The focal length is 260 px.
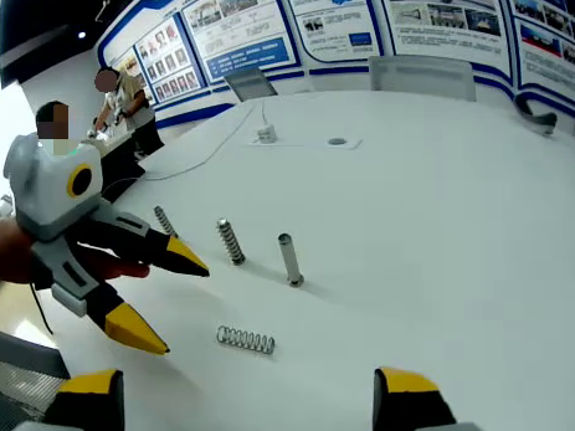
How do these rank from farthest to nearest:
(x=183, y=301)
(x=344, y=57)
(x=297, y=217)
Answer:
(x=344, y=57), (x=297, y=217), (x=183, y=301)

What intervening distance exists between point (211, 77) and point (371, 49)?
1.762 metres

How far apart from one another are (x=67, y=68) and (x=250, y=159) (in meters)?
4.878

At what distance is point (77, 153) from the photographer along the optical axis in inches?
5.55

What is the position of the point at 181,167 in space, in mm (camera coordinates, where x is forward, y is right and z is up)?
(615, -261, 128)

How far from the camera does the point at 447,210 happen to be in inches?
11.50

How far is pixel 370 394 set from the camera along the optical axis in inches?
5.87

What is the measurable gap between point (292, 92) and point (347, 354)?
8.134 feet

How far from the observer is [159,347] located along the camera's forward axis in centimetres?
14.0

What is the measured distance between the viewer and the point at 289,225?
1.077 ft

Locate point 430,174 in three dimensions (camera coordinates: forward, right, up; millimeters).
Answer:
(366, 225, 70)

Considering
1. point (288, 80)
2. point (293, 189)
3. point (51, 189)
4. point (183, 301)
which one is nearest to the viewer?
point (51, 189)

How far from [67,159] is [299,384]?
238 millimetres

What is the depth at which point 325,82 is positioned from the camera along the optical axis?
2.079 m

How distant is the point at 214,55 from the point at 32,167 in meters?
2.885

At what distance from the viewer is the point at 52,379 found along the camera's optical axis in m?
0.178

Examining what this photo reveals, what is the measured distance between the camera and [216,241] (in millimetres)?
332

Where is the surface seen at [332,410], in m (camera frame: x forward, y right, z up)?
(0.145, 0.037, -0.134)

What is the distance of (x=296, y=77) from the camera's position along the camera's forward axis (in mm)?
2176

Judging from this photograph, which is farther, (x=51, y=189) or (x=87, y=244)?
(x=87, y=244)

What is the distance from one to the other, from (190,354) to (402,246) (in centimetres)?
23.9

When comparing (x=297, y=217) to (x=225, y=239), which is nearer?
(x=225, y=239)

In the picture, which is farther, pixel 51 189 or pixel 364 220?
pixel 364 220
